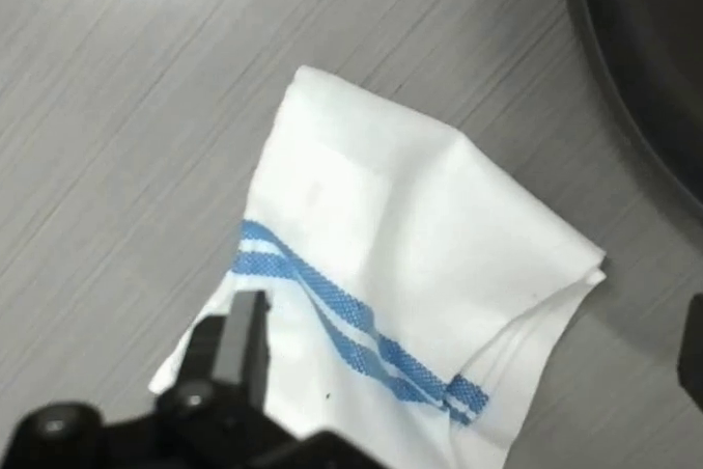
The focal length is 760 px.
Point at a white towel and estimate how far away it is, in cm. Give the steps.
Position in the image: (427, 276)
Edge pixels: (242, 222), (546, 358)
Apparent span = sqrt((546 - 242)**2 + (358 - 222)**2) = 333 px
Real span ~ 14.8 cm
Depth = focal length * real span / apparent span = 760 * 14.8 / 333 = 33.8 cm
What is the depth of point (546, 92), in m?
0.312
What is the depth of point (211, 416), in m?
0.110
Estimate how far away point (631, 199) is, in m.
0.324
